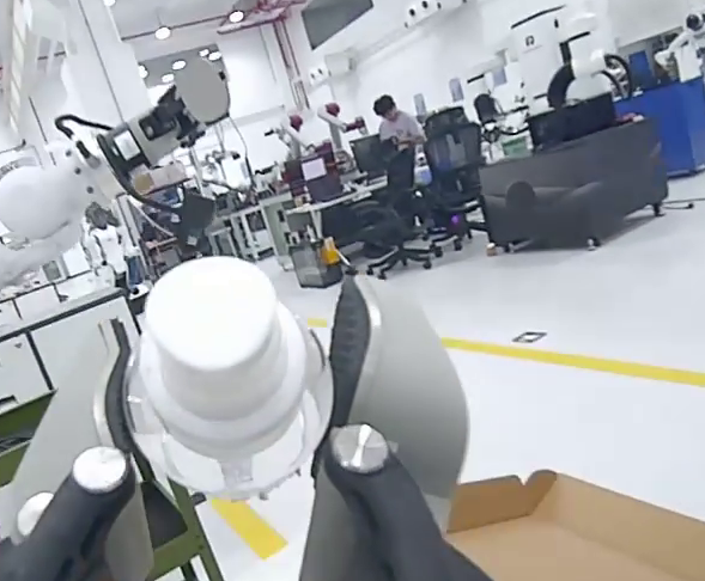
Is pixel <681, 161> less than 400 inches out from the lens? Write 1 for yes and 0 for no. 1
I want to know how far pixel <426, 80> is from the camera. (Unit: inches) The camera sees pixel <426, 80> at a depth of 265.6 inches.
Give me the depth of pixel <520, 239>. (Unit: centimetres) Looking through the camera, pixel <520, 239> is about 385.5 centimetres away.
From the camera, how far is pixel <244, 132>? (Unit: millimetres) The camera is separated from pixel <244, 132> by 6651 millimetres.
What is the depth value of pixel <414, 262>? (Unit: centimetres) The z-distance from the camera to pixel <414, 262> is 462.3 centimetres.
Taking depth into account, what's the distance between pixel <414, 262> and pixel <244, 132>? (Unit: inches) distance from pixel <414, 262> to pixel <244, 132> is roughly 123.7 inches
